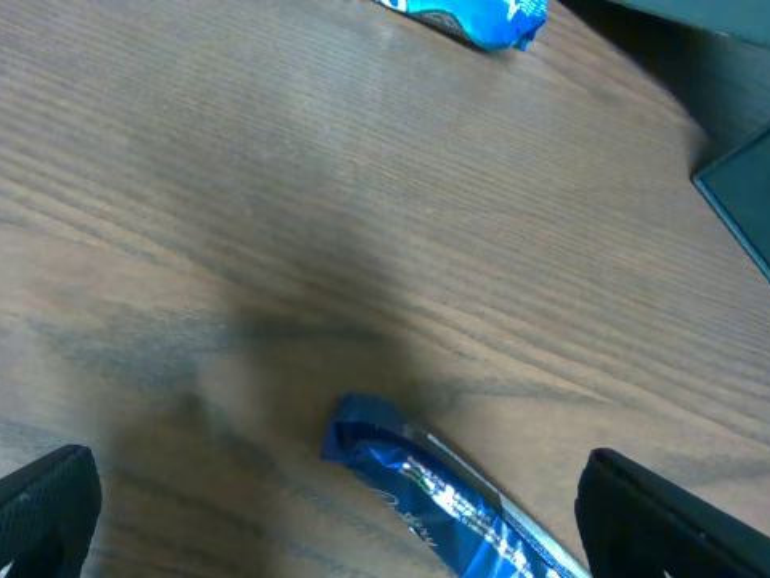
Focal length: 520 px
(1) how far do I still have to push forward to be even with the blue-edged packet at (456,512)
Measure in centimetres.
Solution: 5.8 centimetres
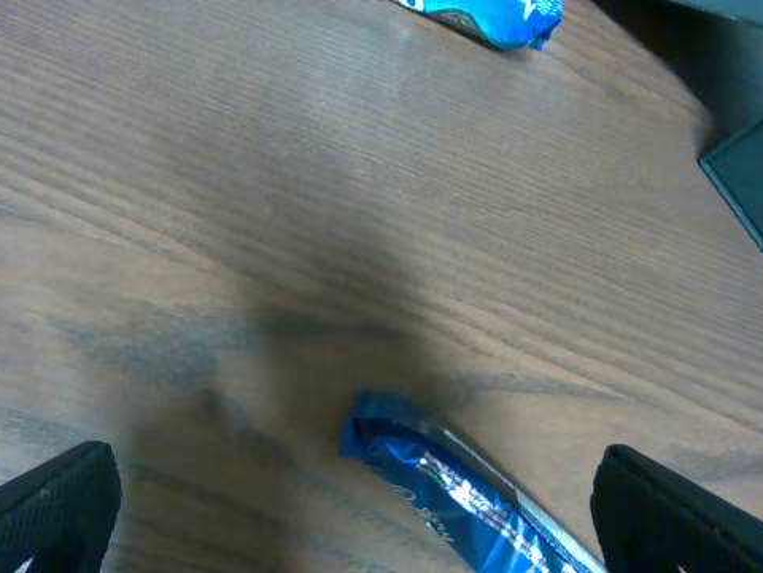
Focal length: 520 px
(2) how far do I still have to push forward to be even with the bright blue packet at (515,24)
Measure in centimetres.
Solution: 23.5 centimetres
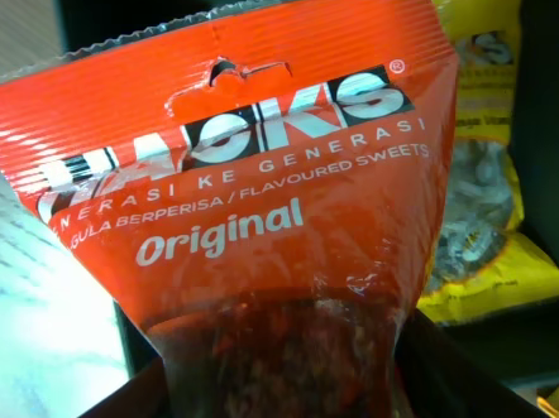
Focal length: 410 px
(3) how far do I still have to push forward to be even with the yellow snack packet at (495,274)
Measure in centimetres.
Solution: 8.8 centimetres
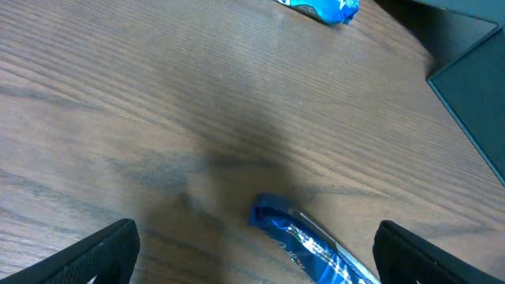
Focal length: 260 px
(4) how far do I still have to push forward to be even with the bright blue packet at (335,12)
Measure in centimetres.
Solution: 23.5 centimetres
